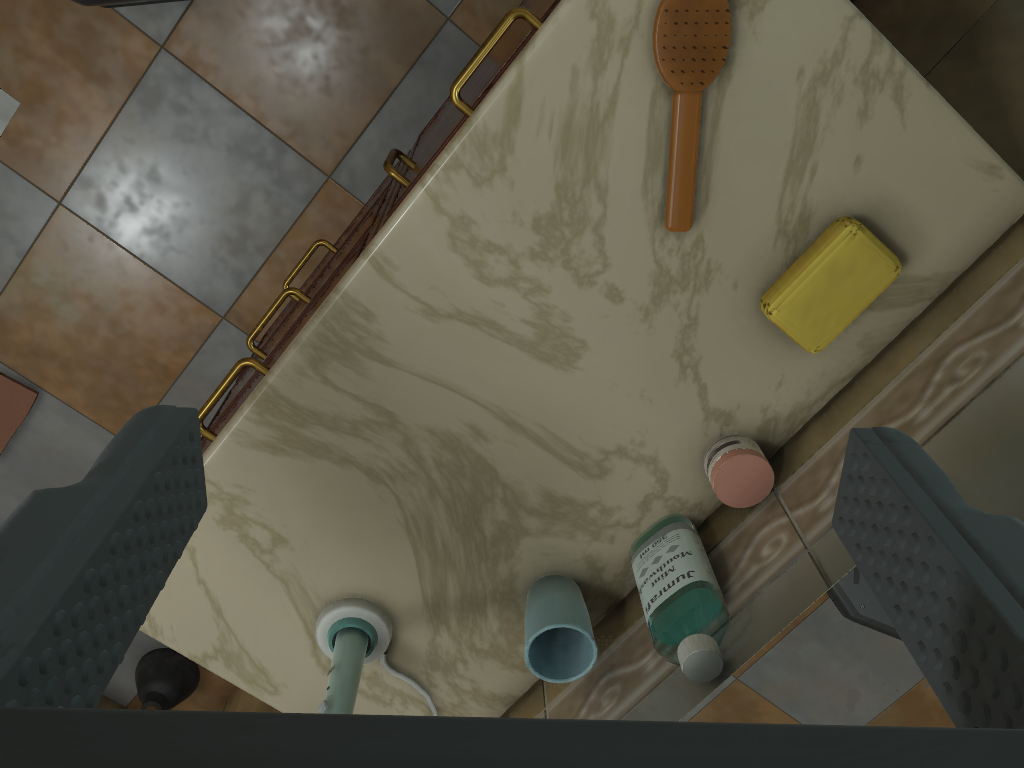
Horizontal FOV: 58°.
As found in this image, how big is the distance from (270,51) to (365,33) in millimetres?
160

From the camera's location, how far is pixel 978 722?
0.116 metres

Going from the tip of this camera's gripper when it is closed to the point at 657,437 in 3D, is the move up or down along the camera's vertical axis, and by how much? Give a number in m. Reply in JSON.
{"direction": "down", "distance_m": 0.037}

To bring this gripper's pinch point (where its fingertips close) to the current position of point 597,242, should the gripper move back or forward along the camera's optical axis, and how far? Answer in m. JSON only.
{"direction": "forward", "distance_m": 0.654}

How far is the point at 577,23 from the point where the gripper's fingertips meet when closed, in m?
0.658

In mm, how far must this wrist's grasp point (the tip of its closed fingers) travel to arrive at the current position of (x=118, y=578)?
68

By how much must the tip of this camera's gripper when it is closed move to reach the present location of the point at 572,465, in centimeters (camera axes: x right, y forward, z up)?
(5.6, 74.1, -6.4)

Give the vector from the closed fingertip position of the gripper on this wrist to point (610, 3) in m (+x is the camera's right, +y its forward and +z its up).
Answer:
(0.076, 0.577, 0.317)

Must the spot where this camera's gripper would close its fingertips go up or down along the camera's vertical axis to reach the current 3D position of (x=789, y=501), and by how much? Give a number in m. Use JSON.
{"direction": "down", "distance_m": 0.092}

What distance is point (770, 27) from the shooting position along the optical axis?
2.465 ft

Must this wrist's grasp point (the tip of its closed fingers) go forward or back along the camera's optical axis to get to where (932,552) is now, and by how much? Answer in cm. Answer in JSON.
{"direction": "back", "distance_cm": 3.4}

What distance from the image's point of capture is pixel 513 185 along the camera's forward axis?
2.609ft

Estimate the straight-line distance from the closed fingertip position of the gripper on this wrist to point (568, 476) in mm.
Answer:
751

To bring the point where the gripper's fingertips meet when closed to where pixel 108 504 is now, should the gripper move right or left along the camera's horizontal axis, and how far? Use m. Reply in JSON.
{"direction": "left", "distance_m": 0.057}

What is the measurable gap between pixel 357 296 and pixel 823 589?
463mm

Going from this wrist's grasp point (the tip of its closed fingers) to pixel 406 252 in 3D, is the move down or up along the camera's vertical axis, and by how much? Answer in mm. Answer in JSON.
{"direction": "up", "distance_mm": 130}

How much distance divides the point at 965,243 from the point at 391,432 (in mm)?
547

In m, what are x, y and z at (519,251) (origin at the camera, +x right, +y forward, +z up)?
(0.007, 0.818, 0.116)

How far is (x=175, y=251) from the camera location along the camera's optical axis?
166.0 centimetres

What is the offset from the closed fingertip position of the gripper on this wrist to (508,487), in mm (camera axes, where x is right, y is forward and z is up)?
(-6, 748, -87)
